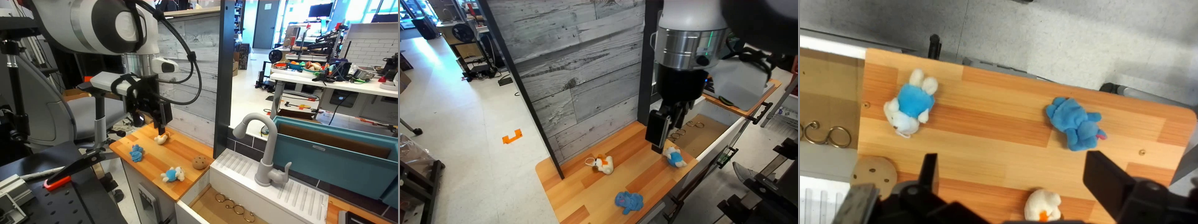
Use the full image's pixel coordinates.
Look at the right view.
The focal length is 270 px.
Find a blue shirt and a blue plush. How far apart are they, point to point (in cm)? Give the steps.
Blue shirt: pixel (913, 101), depth ≈ 27.3 cm
Blue plush: pixel (1076, 123), depth ≈ 30.4 cm
Offset in the image plane ≈ 17.8 cm
Depth offset = 30.4 - 27.3 = 3.1 cm
Straight-line distance = √(offset in the image plane² + depth offset²) = √(17.8² + 3.1²) = 18.1 cm
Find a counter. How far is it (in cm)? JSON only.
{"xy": [991, 154], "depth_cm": 32.9}
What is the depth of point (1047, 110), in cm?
31.3
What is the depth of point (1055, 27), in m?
0.87
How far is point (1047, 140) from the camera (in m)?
0.33
